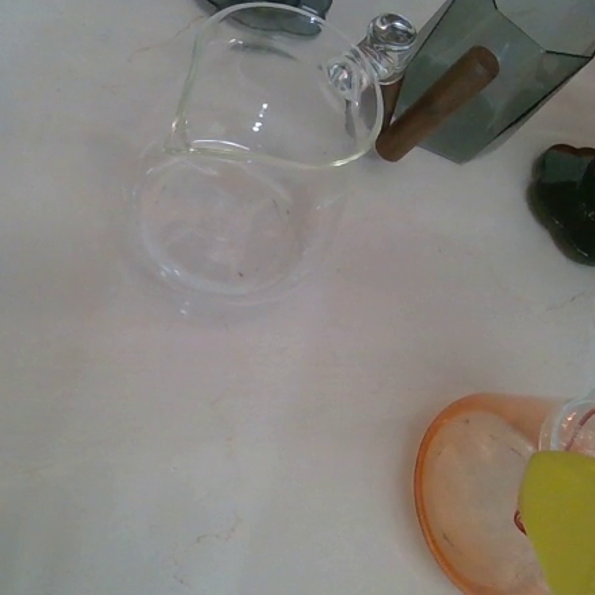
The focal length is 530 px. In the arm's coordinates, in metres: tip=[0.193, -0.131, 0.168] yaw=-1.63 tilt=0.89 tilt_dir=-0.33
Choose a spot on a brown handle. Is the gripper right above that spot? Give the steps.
Brown handle: at (475, 69)
Going straight down, the gripper lands at: (144, 495)
Gap right in the picture: about 0.133 m
Gap up in the picture: about 0.189 m
Picture right, in the arm's axes = (cos(yaw), sin(yaw)) = (cos(-1.63), sin(-1.63)) = (-0.059, -0.998)
Picture up, in the arm's axes = (-sin(yaw), cos(yaw)) = (0.998, -0.059)
Move = gap right * picture right + gap up * picture up = 0.133 * (-0.059, -0.998) + 0.189 * (0.998, -0.059) = (0.181, -0.144) m
New position = tip + move = (0.193, -0.131) + (0.181, -0.144) = (0.374, -0.275) m
Distance to move = sqrt(0.181^2 + (-0.144)^2) = 0.231 m
Lined up (within 0.02 m)? 0.231 >= 0.02, so no
